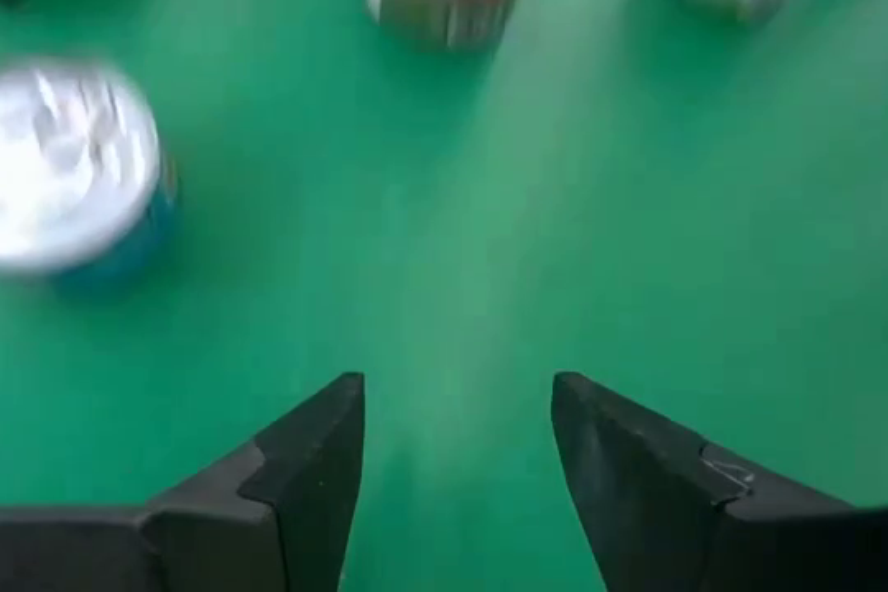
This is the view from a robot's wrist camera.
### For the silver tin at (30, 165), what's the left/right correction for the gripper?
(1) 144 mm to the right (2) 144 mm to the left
(2)

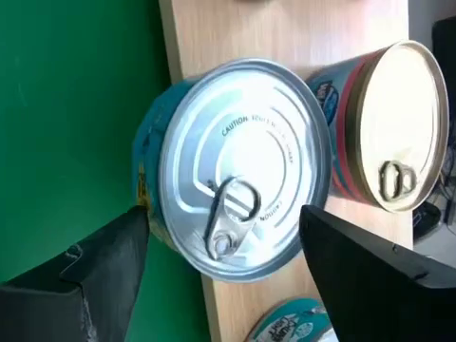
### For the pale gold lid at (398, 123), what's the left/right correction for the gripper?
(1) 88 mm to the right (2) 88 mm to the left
(1)

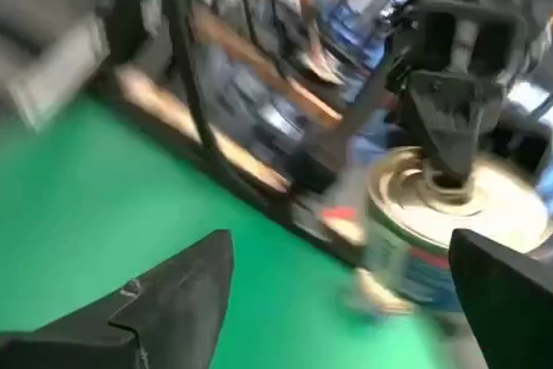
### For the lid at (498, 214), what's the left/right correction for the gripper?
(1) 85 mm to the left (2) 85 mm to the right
(2)

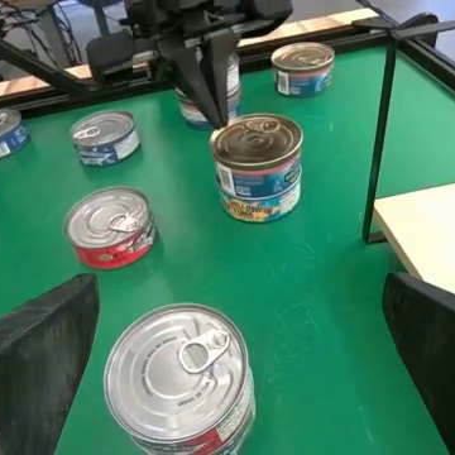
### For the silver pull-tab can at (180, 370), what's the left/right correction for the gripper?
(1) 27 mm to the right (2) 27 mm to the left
(2)

